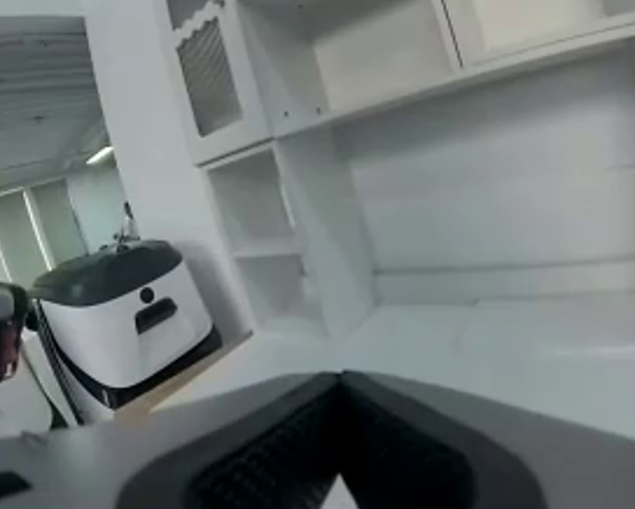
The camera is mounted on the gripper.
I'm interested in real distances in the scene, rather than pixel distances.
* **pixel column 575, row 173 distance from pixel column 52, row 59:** 296.6 centimetres
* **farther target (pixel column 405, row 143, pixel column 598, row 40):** Pixel column 405, row 143
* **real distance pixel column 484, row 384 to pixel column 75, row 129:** 529.8 centimetres
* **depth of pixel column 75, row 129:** 404.3 centimetres
